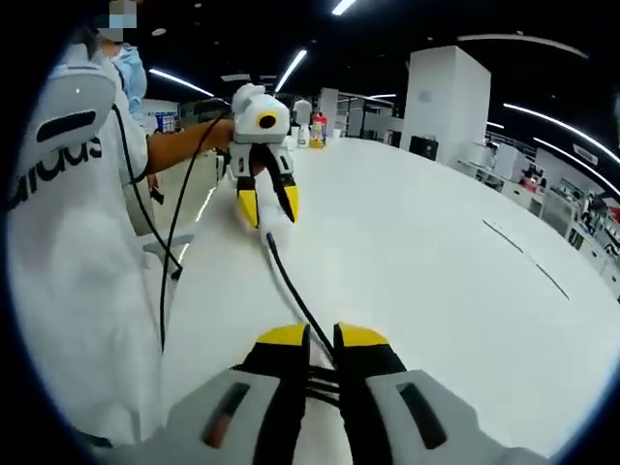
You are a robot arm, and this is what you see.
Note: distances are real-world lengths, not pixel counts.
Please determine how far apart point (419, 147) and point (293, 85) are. 465.4 cm
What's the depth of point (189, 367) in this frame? 10.6 cm
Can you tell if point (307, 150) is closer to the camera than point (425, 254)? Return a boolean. false
